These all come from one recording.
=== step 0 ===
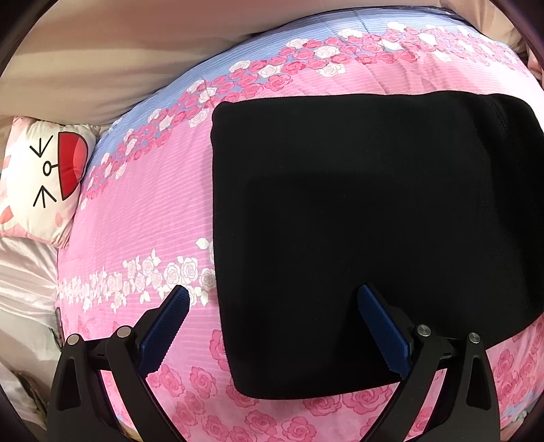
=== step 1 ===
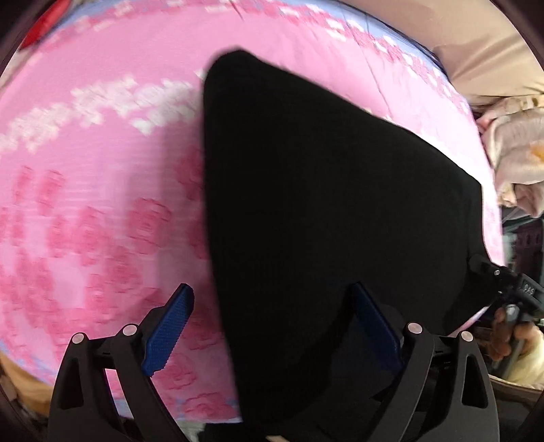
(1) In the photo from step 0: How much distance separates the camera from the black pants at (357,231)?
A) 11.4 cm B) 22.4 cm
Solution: A
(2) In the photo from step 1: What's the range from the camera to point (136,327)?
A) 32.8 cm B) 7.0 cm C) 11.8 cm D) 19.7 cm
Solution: B
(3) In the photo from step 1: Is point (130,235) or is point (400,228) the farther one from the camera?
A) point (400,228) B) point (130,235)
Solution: A
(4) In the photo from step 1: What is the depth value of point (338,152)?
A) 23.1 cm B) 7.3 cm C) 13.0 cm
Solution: C
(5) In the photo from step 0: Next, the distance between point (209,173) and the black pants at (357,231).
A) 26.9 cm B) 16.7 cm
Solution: B
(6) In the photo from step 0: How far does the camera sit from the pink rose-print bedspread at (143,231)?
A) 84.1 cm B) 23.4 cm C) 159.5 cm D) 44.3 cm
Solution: B
